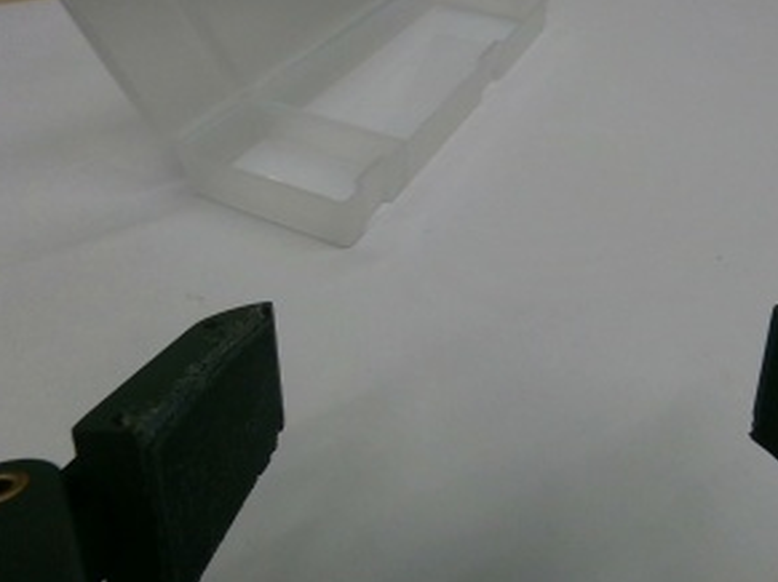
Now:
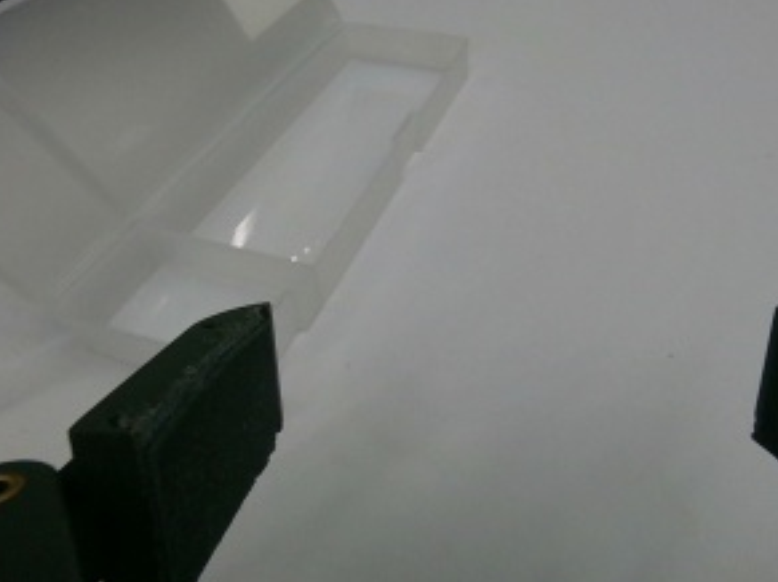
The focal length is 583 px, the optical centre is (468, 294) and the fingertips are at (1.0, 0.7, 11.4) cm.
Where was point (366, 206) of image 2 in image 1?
[453, 108]
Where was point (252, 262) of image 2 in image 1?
[354, 135]
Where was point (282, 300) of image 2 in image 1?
[374, 166]
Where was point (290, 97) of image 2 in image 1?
[384, 22]
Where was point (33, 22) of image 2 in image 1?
out of view
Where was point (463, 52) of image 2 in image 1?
[543, 4]
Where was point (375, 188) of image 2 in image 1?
[461, 95]
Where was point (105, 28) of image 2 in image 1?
out of view
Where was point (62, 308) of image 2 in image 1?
[185, 149]
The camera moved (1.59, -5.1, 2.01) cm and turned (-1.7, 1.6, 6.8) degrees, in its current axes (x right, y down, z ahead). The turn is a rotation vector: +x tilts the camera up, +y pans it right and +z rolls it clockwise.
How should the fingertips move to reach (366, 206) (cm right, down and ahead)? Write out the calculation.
Same point in image 1: (453, 108)
Lens distortion: small
Corrected for the turn = (453, 108) rotated by (1.7, -1.6, -6.8) degrees = (413, 93)
Parallax in y = 93 − 206 = -113 px
Pixels from centre = 93 − 294 = -201 px
Depth = (focal length × move down − pixels from centre × move ahead) ÷ parallax = (583 × (-5.1) − (-201) × 2.01) ÷ (-113) = (-2973.3 − (-404.01)) ÷ (-113) = -2569.29 ÷ (-113) = 22.7 cm
Right of the camera = (x − centre x) × depth ÷ focal length = (366 − 468) × 22.7 ÷ 583 = -4.0 cm
Down from the camera = (y − centre y) × depth ÷ focal length = (206 − 294) × 22.7 ÷ 583 = -3.4 cm
Offset = (right, down, depth) − fingertips = (-4.0, -3.4, 22.7) − (1.0, 0.7, 11.4) = (-5.0, -4.1, 11.3) cm
Between the fingers? no
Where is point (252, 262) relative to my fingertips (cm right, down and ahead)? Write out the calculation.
Same point in image 1: (354, 135)
Lens distortion: small
Corrected for the turn = (354, 135) rotated by (1.7, -1.6, -6.8) degrees = (317, 131)
Parallax in y = 131 − 262 = -131 px
Pixels from centre = 131 − 294 = -163 px
Depth = (focal length × move down − pixels from centre × move ahead) ÷ parallax = (583 × (-5.1) − (-163) × 2.01) ÷ (-131) = (-2973.3 − (-327.63)) ÷ (-131) = -2645.67 ÷ (-131) = 20.2 cm
Right of the camera = (x − centre x) × depth ÷ focal length = (252 − 468) × 20.2 ÷ 583 = -7.5 cm
Down from the camera = (y − centre y) × depth ÷ focal length = (262 − 294) × 20.2 ÷ 583 = -1.1 cm
Offset = (right, down, depth) − fingertips = (-7.5, -1.1, 20.2) − (1.0, 0.7, 11.4) = (-8.5, -1.8, 8.8) cm
Between the fingers? no
